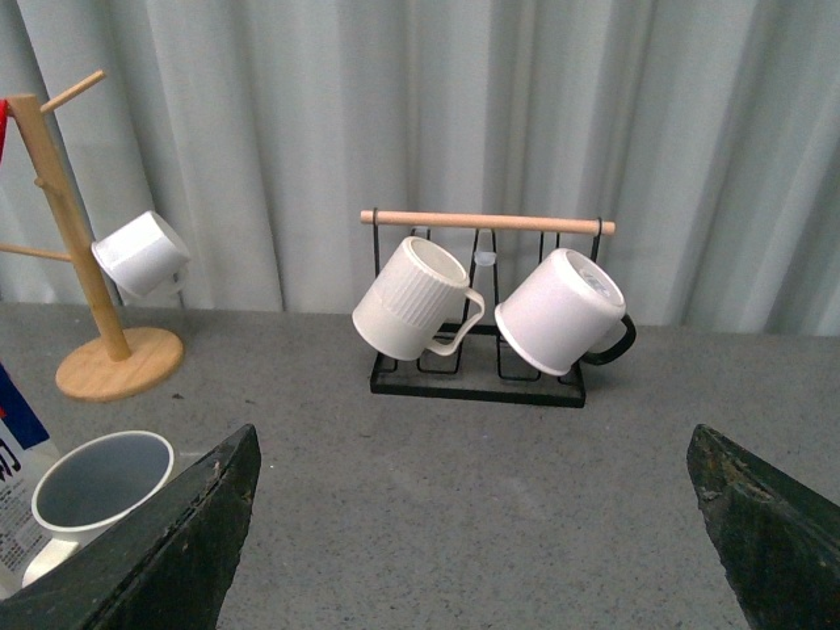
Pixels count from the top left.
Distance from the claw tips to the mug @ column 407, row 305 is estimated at 383 millimeters.
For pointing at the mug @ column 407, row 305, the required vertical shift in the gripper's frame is down.
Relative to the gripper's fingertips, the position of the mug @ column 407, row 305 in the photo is higher.
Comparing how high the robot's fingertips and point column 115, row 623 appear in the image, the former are higher.
